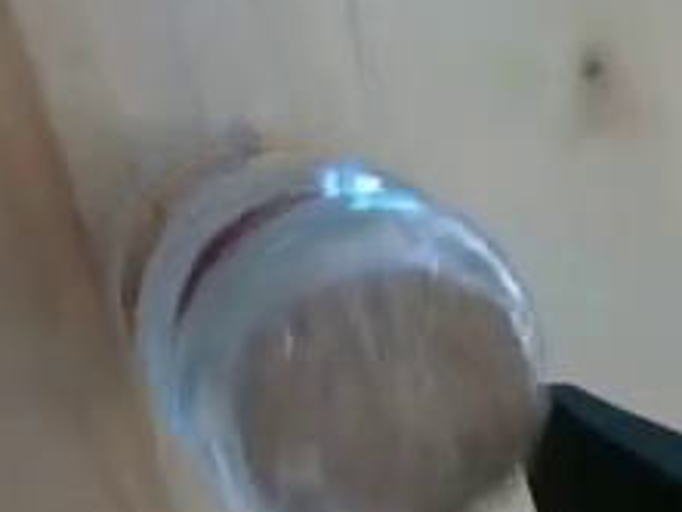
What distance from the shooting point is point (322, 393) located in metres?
0.09

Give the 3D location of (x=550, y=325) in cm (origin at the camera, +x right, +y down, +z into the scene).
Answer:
(3.3, 1.1, 17.0)

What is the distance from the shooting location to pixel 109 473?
15.2cm

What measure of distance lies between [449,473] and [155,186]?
0.07 metres

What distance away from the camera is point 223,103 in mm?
144

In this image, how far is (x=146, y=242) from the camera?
144mm

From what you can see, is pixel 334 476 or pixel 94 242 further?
pixel 94 242

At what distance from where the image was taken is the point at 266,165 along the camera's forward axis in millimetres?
147

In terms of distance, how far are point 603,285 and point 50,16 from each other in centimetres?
9.8

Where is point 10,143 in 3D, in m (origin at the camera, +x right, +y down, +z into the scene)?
(-0.046, -0.016, 0.135)

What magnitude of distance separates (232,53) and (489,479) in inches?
2.89

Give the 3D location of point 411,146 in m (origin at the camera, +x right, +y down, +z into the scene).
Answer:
(0.010, -0.017, 0.155)

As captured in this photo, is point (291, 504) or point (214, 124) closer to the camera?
point (291, 504)

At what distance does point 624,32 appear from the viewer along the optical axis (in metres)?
0.16

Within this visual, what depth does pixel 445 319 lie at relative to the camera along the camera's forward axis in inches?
3.66

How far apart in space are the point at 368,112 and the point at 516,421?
0.07 meters

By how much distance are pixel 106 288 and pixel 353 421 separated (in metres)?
0.06

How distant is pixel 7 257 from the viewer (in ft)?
0.46

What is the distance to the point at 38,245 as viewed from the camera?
0.458ft

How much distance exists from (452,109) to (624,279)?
42mm
